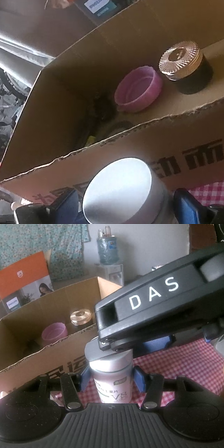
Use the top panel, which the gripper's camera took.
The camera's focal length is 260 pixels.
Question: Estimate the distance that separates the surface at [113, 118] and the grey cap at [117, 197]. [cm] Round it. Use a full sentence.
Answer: Taking depth into account, the surface at [113, 118] and the grey cap at [117, 197] are 25 centimeters apart.

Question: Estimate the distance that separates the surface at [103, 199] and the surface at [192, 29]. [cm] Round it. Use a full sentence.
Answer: Taking depth into account, the surface at [103, 199] and the surface at [192, 29] are 26 centimeters apart.

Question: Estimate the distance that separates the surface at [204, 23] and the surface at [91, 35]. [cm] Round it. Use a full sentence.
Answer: Taking depth into account, the surface at [204, 23] and the surface at [91, 35] are 15 centimeters apart.

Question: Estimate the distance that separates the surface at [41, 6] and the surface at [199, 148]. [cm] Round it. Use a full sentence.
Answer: Taking depth into account, the surface at [41, 6] and the surface at [199, 148] are 131 centimeters apart.

